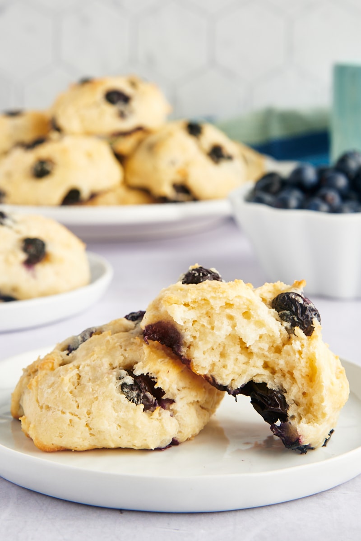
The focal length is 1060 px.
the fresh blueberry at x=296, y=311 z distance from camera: 33.1 cm
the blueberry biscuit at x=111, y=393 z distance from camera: 32.7 cm
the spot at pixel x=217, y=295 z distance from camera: 32.7 cm
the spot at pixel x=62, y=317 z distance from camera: 48.1 cm
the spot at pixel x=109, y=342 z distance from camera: 34.3 cm
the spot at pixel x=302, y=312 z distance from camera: 33.1 cm
